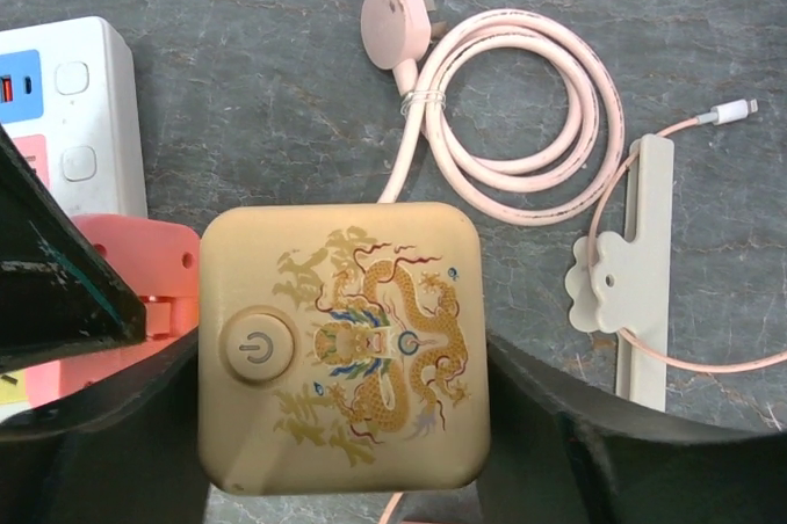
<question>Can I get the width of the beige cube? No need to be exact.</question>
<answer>Around 54 millimeters</answer>
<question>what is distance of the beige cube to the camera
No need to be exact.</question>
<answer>Around 95 millimeters</answer>
